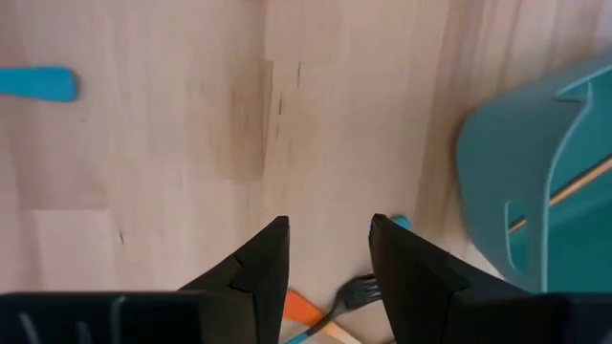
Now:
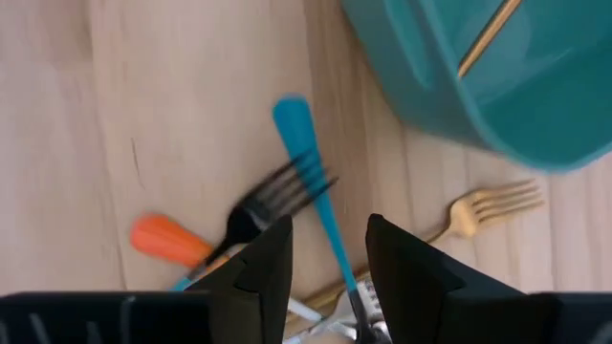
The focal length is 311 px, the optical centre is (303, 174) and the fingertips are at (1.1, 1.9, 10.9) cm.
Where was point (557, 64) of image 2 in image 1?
[598, 206]
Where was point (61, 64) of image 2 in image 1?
[239, 182]
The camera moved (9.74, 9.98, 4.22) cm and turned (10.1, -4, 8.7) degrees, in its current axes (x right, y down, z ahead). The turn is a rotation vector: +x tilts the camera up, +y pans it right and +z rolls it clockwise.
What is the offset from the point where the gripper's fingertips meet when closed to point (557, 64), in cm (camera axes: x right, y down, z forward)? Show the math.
Match in image 1: (598, 206)
Lens distortion: small
Corrected for the turn = (598, 206) rotated by (-10.1, 4, -8.7) degrees = (656, 215)
Disparity in y = 215 - 64 = 151 px
Pixels from centre = 215 - 174 = 41 px
Depth = (focal length * move down - pixels from centre * move ahead) / disparity = (311 * 9.98 - 41 * 4.22) / 151 = (3103.78 - 173.02) / 151 = 2930.76 / 151 = 19.4 cm
Right of the camera ≈ 16.0 cm
Down from the camera ≈ -6.9 cm
Offset = (right, down, depth) - fingertips = (16.0, -6.9, 19.4) - (1.1, 1.9, 10.9) = (14.9, -8.8, 8.5) cm
Would the fingertips close on that exact spot? no
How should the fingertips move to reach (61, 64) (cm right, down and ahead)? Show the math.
Match in image 1: (239, 182)
Lens distortion: small
Corrected for the turn = (239, 182) rotated by (-10.1, 4, -8.7) degrees = (266, 245)
Disparity in x = 266 - 61 = 205 px
Pixels from centre = 266 - 303 = -37 px
Depth = (focal length * move right - pixels from centre * move ahead) / disparity = (311 * 9.74 - (-37) * 4.22) / 205 = (3029.14 - (-156.14)) / 205 = 3185.28 / 205 = 15.5 cm
Right of the camera ≈ -12.2 cm
Down from the camera ≈ -5.6 cm
Offset = (right, down, depth) - fingertips = (-12.2, -5.6, 15.5) - (1.1, 1.9, 10.9) = (-13.3, -7.5, 4.6) cm
Would the fingertips close on that exact spot? no
